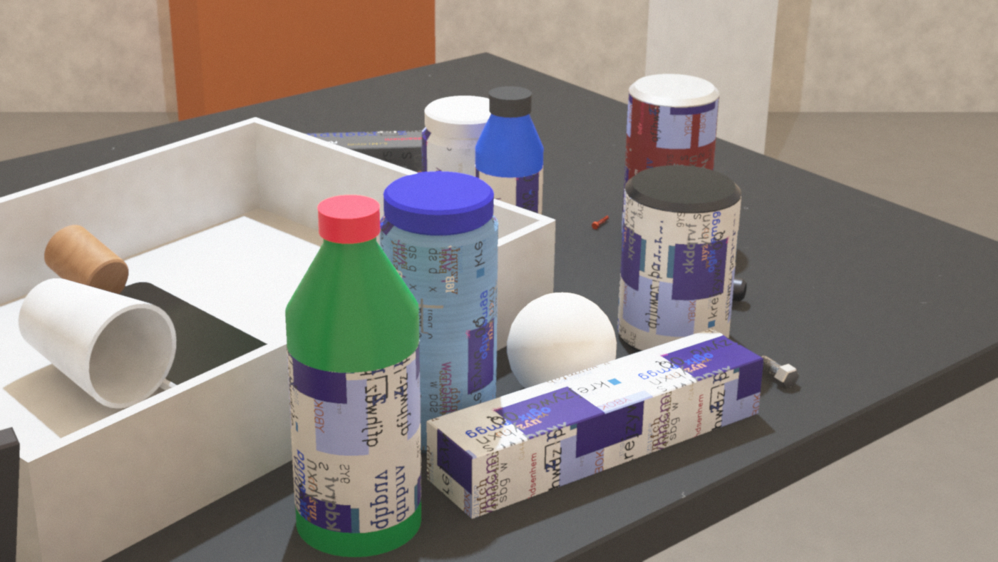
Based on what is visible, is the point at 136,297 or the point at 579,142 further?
the point at 579,142

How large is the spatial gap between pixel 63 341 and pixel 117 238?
0.704ft

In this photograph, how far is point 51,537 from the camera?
739mm

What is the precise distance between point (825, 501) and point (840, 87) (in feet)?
6.781

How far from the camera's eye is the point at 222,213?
3.805ft

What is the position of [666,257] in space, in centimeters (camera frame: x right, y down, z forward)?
(10.5, -1.5, 93.9)

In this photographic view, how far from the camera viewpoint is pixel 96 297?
89.7 cm

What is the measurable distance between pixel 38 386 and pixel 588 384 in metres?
0.342

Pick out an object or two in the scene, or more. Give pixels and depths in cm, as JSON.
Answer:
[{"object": "cylinder", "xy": [85, 260], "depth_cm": 99.3}, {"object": "bolt", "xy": [781, 372], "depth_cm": 93.8}]

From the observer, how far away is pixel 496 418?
0.828 m

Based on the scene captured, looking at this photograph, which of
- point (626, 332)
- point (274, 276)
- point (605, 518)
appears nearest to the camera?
point (605, 518)

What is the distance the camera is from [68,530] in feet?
2.449

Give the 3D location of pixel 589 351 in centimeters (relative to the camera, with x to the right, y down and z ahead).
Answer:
(5.4, 4.2, 88.6)

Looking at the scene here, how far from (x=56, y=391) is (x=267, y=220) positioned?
0.285 metres

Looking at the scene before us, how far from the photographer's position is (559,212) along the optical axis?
1.194 metres

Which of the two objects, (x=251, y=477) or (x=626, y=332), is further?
(x=626, y=332)

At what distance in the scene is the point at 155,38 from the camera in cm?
418.4

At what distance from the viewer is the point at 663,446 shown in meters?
0.873
